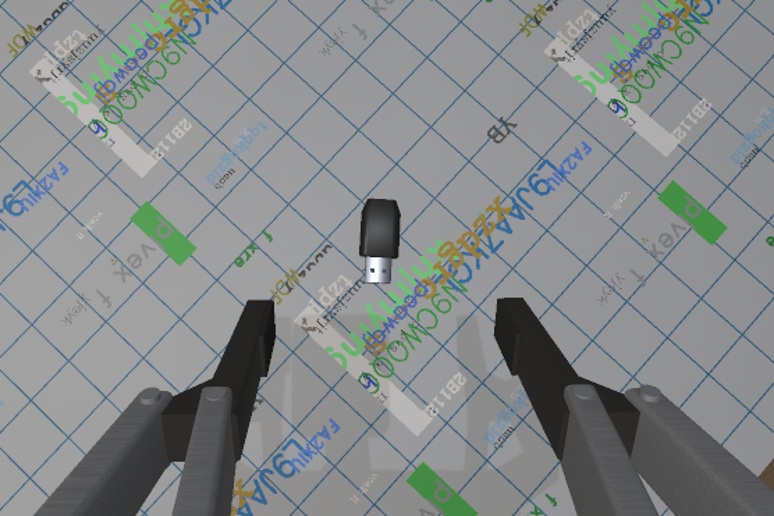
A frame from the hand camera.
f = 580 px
<question>For the hand to aim right at the spot at (721,431), up or down according to its camera?</question>
<answer>down</answer>
<question>How big is the gap between the gripper tips and the plug @ (379,238)?</question>
<answer>3.3 inches</answer>
<question>Work out how the tool tip must move in its own frame to touch the spot at (411,331).</question>
<answer>right: 0.7 inches / down: 1.9 inches / forward: 2.8 inches</answer>
<question>What direction, left or right, puts the gripper in line with the spot at (721,431)?</question>
<answer>right</answer>
<question>If the gripper moves 0.88 inches in the direction it points, is it still short of the spot at (721,431), or not?</question>
<answer>yes</answer>
